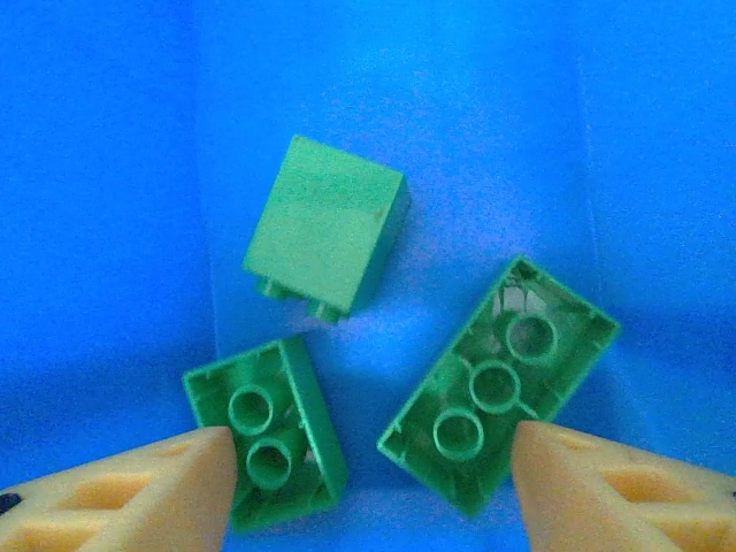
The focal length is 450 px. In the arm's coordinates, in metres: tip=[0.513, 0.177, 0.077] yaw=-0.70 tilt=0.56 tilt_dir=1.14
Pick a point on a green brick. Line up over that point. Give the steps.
Green brick: pixel (261, 391)
Spot straight below the gripper: (393, 413)
Offset right in the image ≈ -0.036 m
Offset up in the image ≈ 0.007 m
Image right, in the arm's axes = (cos(yaw), sin(yaw)) = (cos(-0.70), sin(-0.70)) = (0.765, -0.644)
Image up, in the arm's axes = (-sin(yaw), cos(yaw)) = (0.644, 0.765)
Move = offset right × image right + offset up × image up = -0.036 × (0.765, -0.644) + 0.007 × (0.644, 0.765) = (-0.023, 0.029) m
New position = tip + move = (0.513, 0.177) + (-0.023, 0.029) = (0.490, 0.206) m
Distance to move = √((-0.023)² + 0.029²) = 0.037 m
Lined up to begin with (within 0.02 m)? 0.037 ≥ 0.02, so no
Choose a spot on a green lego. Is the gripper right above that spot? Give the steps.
Green lego: pixel (533, 339)
Spot straight below the gripper: (393, 413)
Offset right in the image ≈ 0.039 m
Offset up in the image ≈ 0.019 m
Image right, in the arm's axes = (cos(yaw), sin(yaw)) = (cos(-0.70), sin(-0.70)) = (0.765, -0.644)
Image up, in the arm's axes = (-sin(yaw), cos(yaw)) = (0.644, 0.765)
Move = offset right × image right + offset up × image up = 0.039 × (0.765, -0.644) + 0.019 × (0.644, 0.765) = (0.042, -0.011) m
New position = tip + move = (0.513, 0.177) + (0.042, -0.011) = (0.555, 0.166) m
Distance to move = √(0.042² + (-0.011)²) = 0.043 m
Lined up (within 0.02 m)? 0.043 ≥ 0.02, so no
